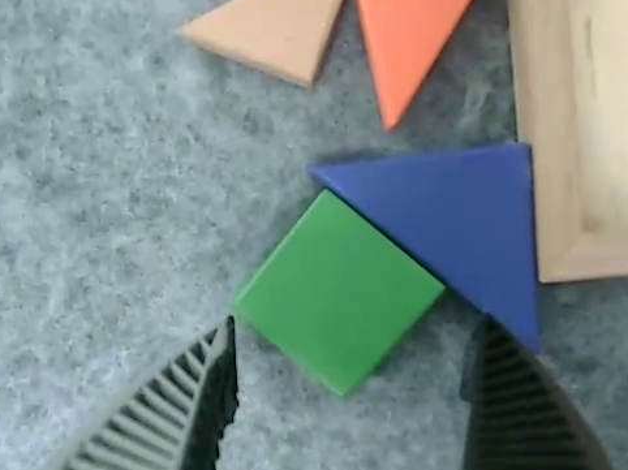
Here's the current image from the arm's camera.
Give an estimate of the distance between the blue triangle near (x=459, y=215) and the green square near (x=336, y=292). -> 3.2 centimeters
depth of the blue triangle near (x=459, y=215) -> 13.3 centimeters
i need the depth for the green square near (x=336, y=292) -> 13.5 centimeters
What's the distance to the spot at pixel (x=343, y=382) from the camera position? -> 13.6 centimeters
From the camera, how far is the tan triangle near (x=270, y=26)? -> 13.6 centimeters
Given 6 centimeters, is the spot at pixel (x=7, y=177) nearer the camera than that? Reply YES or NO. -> NO
